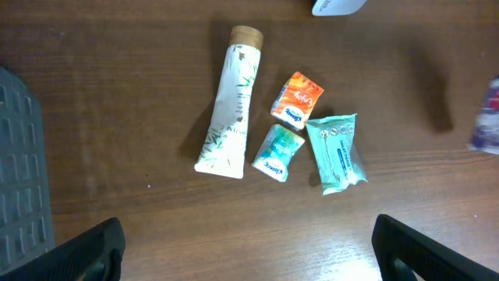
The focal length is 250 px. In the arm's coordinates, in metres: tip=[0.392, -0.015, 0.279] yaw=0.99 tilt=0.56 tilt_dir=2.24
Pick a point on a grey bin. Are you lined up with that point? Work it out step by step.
Grey bin: at (26, 230)
Where the gripper would land: (211, 177)
Gap right in the picture ≈ -0.194 m
Gap up in the picture ≈ -0.049 m
Picture right, in the arm's axes = (cos(yaw), sin(yaw)) = (cos(0.99), sin(0.99)) = (0.549, 0.836)
Picture up, in the arm's axes = (-sin(yaw), cos(yaw)) = (-0.836, 0.549)
Move = gap right * picture right + gap up * picture up = -0.194 * (0.549, 0.836) + (-0.049) * (-0.836, 0.549) = (-0.066, -0.189) m
New position = tip + move = (0.392, -0.015) + (-0.066, -0.189) = (0.326, -0.204) m
Distance to move = sqrt((-0.066)^2 + (-0.189)^2) = 0.200 m
Lined up (within 0.02 m)? 0.200 >= 0.02, so no
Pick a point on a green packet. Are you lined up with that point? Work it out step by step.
Green packet: at (330, 129)
Where the gripper would land: (211, 177)
Gap right in the picture ≈ 0.176 m
Gap up in the picture ≈ 0.074 m
Picture right, in the arm's axes = (cos(yaw), sin(yaw)) = (cos(0.99), sin(0.99)) = (0.549, 0.836)
Picture up, in the arm's axes = (-sin(yaw), cos(yaw)) = (-0.836, 0.549)
Move = gap right * picture right + gap up * picture up = 0.176 * (0.549, 0.836) + 0.074 * (-0.836, 0.549) = (0.035, 0.188) m
New position = tip + move = (0.392, -0.015) + (0.035, 0.188) = (0.427, 0.173) m
Distance to move = sqrt(0.035^2 + 0.188^2) = 0.191 m
Lined up (within 0.02 m)? 0.191 >= 0.02, so no
